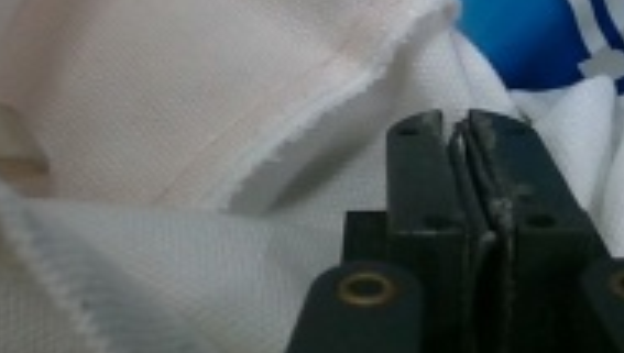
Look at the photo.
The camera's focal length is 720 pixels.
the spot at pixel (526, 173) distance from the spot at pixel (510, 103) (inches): 1.1
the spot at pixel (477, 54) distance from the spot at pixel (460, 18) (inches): 0.5
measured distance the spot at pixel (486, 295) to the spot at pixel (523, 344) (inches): 0.3
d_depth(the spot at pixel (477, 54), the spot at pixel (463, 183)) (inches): 0.8
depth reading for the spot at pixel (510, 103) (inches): 4.3
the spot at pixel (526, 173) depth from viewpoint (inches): 3.3
